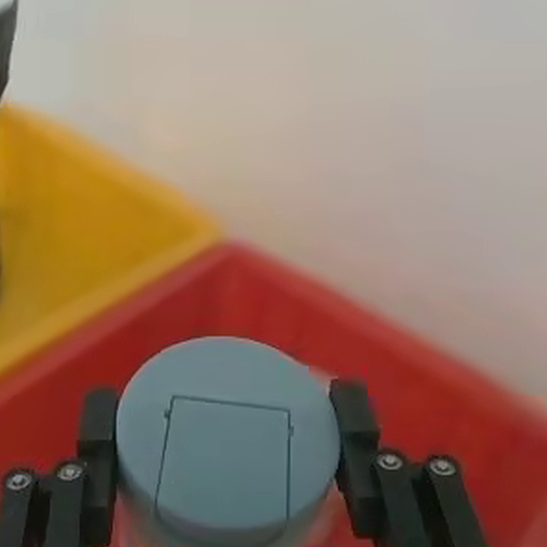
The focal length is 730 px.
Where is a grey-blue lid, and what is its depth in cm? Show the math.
Position in the image: (224, 422)
Edges: (117, 445), (339, 445)
Size in the image = 339 - 117 = 222 px
Actual size: about 4.5 cm
Distance = focal length * actual size / size in the image = 730 * 4.5 / 222 = 14.8 cm
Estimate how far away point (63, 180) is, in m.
0.415
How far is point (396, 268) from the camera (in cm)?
38.1
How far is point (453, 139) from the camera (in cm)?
33.4
